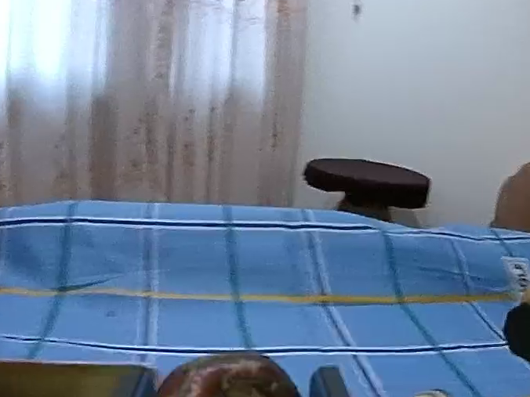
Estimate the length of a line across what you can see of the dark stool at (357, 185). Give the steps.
Actual span ≈ 58.0 cm
Endpoints: (304, 174), (427, 201)
Apparent span = √((427 − 304)² + (201 − 174)²) = 126 px
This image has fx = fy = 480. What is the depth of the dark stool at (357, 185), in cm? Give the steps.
Depth = focal length × actual span ÷ apparent span = 480 × 58.0 ÷ 126 = 221.0 cm
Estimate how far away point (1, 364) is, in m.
0.241
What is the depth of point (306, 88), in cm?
255.3
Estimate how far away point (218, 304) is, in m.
0.412
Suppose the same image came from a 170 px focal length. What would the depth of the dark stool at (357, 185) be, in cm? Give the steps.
Depth = focal length × actual span ÷ apparent span = 170 × 58.0 ÷ 126 = 78.3 cm
